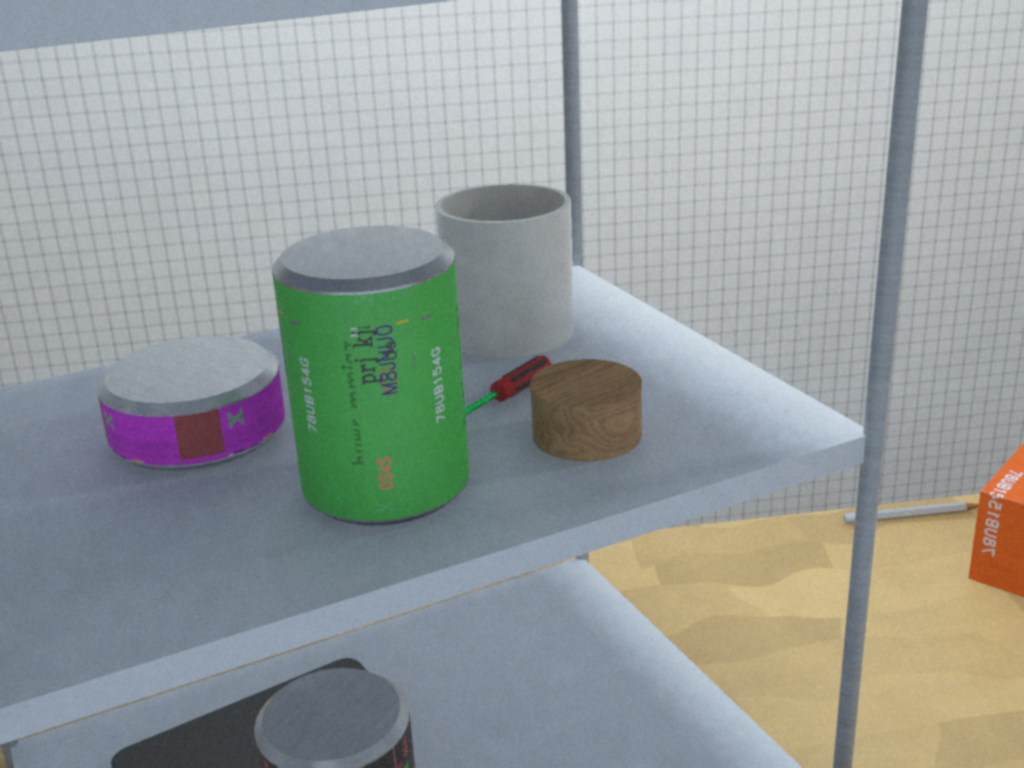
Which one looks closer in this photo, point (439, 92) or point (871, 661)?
point (871, 661)

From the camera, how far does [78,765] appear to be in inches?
27.94

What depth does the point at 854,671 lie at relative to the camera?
0.612 metres

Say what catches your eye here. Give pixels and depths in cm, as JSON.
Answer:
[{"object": "cylinder", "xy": [586, 409], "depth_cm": 53.6}, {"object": "screwdriver", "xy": [512, 382], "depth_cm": 60.6}]

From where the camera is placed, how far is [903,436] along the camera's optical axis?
4.065 feet

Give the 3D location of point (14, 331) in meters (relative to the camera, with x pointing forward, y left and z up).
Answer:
(1.068, 0.441, 0.047)

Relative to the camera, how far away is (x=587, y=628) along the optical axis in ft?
2.649

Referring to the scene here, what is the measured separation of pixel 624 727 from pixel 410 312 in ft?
1.178

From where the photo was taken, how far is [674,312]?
1.146 m

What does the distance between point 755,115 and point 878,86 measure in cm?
11.4

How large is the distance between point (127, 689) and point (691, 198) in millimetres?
786

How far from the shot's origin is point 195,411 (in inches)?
21.31

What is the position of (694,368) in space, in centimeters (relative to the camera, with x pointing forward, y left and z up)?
(63.3, -9.6, 0.8)

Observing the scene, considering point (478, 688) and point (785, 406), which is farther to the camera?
point (478, 688)

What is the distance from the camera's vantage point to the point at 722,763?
0.688 metres

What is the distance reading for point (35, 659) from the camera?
1.421 feet

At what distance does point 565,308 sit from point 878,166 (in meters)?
0.567

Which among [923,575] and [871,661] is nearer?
[871,661]
